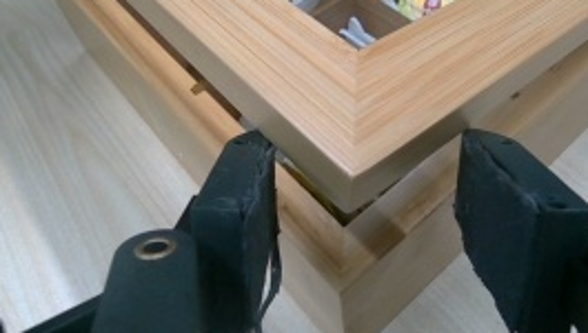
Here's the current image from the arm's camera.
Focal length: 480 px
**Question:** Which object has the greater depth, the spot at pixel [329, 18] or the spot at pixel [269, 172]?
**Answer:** spot at pixel [329, 18]

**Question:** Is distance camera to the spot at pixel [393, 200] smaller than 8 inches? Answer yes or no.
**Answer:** yes

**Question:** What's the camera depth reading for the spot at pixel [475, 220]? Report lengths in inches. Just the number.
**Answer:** 3.4

